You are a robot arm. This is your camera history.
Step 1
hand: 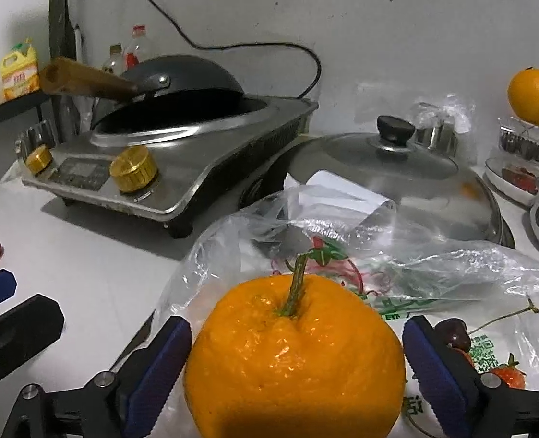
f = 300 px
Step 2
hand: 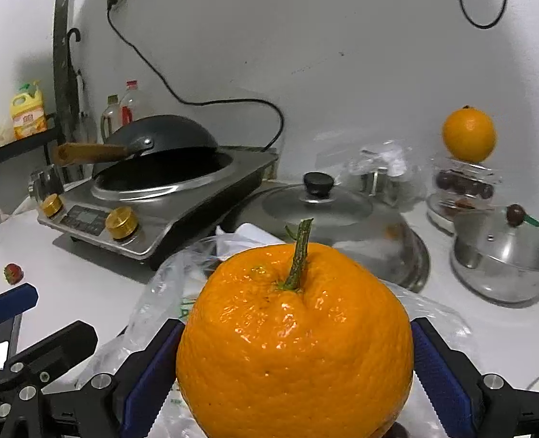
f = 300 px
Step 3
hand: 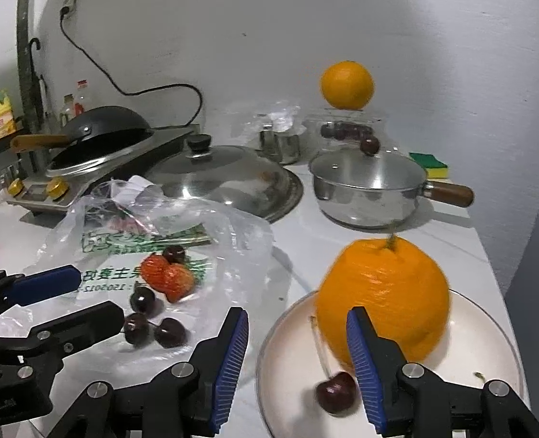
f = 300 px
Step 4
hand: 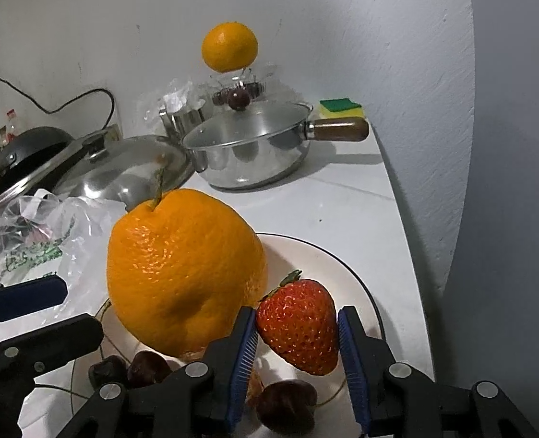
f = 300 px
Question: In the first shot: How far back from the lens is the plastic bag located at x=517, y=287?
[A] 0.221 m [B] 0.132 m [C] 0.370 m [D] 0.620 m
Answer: [B]

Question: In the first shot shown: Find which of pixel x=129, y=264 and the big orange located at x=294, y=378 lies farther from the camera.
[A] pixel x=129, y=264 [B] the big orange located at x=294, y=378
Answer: [A]

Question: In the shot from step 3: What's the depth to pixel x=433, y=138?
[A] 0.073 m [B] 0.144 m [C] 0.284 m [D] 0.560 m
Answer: [D]

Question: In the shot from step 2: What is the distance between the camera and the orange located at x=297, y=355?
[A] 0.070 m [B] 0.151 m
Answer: [A]

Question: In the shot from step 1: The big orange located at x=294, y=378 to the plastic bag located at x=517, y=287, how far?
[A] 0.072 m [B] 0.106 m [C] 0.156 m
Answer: [C]

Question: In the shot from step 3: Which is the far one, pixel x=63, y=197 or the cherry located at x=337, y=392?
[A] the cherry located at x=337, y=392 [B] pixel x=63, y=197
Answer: [B]

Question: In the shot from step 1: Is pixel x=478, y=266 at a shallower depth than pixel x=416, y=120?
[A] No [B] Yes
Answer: [B]

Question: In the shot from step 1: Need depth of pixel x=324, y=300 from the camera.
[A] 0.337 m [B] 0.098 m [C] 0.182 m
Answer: [B]

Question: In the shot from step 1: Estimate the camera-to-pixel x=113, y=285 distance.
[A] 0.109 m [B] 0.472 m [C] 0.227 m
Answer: [C]

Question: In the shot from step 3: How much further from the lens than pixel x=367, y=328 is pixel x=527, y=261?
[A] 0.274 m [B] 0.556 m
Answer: [A]

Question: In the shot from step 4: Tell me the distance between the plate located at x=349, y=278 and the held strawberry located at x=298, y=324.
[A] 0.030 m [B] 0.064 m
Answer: [B]

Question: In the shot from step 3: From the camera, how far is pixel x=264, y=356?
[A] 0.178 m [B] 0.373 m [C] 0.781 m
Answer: [A]

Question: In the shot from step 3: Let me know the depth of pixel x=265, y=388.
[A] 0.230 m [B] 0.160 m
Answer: [B]

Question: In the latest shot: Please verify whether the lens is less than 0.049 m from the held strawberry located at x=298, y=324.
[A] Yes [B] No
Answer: [B]

